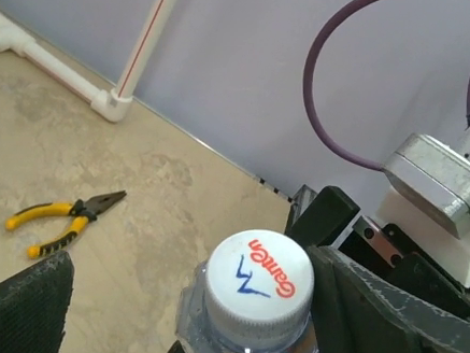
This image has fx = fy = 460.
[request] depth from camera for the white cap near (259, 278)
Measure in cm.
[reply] about 13.1cm
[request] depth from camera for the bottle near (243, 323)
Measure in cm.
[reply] about 12.6cm
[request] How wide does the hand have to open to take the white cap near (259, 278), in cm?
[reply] about 3.0cm
